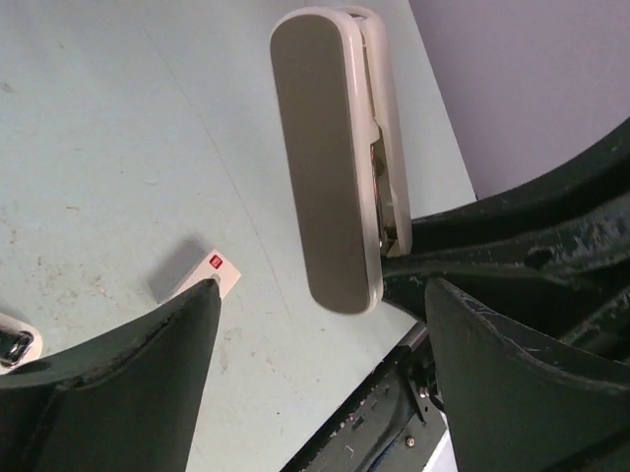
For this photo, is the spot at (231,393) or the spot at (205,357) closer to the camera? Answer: the spot at (205,357)
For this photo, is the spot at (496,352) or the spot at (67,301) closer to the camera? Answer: the spot at (496,352)
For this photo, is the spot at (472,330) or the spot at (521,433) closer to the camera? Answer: the spot at (521,433)
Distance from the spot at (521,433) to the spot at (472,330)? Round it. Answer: 3 cm
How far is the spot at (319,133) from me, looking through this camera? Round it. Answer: 13 cm
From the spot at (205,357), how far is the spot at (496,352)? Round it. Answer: 9 cm
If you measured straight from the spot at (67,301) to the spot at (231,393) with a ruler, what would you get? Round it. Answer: 13 cm
